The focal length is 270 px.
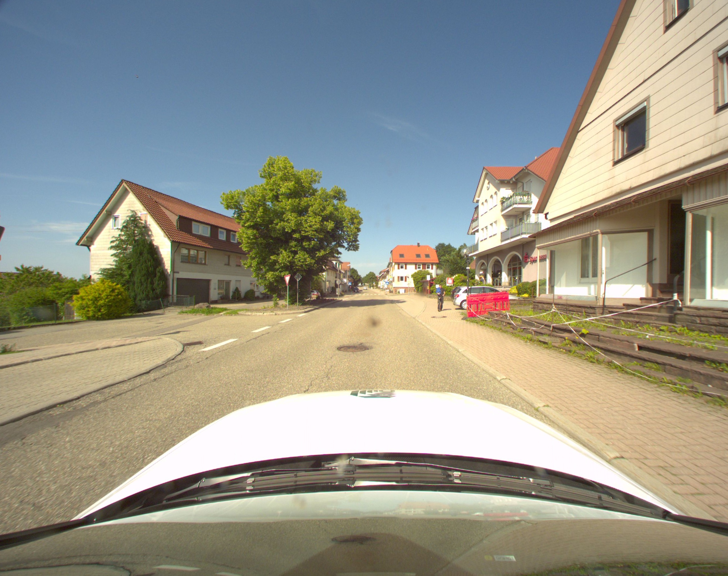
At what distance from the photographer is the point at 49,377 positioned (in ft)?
16.3

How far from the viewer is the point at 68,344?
930cm

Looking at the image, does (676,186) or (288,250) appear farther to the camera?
(288,250)

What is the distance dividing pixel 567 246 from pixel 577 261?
831mm

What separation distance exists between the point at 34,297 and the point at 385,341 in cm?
3710

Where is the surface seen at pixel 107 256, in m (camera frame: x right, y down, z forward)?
(-24.08, -2.68, 25.05)

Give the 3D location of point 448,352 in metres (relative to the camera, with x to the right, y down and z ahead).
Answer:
(1.93, 1.57, 6.59)

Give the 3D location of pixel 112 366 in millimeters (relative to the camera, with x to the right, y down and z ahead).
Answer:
(-5389, 1653, 5721)

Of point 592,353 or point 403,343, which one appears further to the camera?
point 403,343

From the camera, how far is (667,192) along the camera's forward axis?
568 centimetres

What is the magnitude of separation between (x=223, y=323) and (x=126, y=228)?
1652 cm

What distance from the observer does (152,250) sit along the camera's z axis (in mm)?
23146

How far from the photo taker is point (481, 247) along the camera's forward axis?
31.0 metres

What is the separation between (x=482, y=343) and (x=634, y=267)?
16.1 ft

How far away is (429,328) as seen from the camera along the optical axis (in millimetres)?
10179

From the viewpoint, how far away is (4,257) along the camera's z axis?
23.3 feet

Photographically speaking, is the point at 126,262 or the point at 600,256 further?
the point at 126,262

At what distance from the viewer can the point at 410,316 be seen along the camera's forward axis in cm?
1540

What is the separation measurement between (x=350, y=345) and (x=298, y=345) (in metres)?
1.46

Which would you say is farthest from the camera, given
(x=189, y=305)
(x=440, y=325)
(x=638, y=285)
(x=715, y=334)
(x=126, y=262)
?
(x=189, y=305)

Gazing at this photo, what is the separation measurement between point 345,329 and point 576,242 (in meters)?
9.13

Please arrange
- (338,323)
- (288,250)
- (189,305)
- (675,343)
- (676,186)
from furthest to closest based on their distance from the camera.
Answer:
(189,305)
(288,250)
(338,323)
(676,186)
(675,343)

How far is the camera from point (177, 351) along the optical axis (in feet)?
23.6
